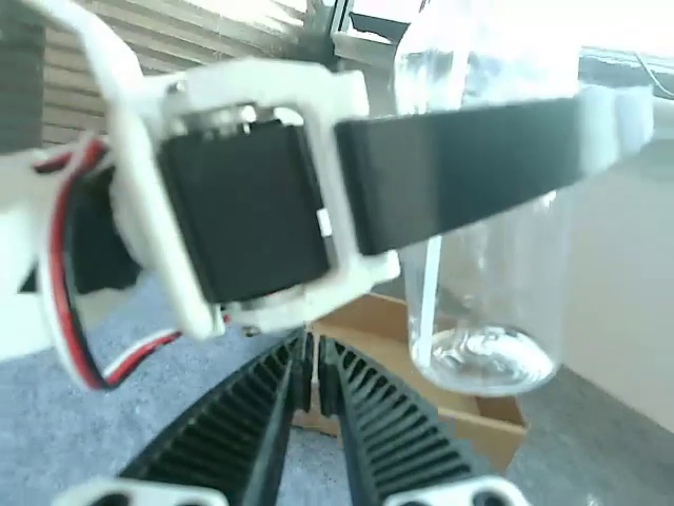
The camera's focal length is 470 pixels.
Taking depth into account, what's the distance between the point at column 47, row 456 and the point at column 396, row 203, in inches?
Estimated: 10 in.
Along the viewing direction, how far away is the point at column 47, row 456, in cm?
The depth is 25 cm.
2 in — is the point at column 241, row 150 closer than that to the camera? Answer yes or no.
no
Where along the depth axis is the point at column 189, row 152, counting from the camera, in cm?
Close to 7 cm.
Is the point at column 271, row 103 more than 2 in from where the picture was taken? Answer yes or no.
yes
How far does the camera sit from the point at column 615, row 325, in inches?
About 18 in.
